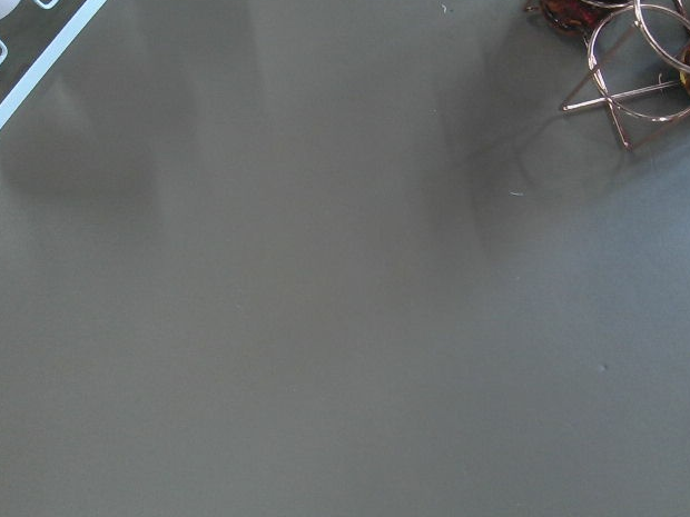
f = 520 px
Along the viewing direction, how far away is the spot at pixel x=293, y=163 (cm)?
39.2 cm
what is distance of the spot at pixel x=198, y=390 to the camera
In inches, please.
14.3 in
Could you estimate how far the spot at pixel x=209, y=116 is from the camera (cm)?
39.7 cm
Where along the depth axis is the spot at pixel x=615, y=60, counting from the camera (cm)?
41.0 cm
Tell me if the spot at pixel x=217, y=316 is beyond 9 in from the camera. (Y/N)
Y
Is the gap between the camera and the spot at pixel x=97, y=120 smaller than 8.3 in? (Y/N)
N
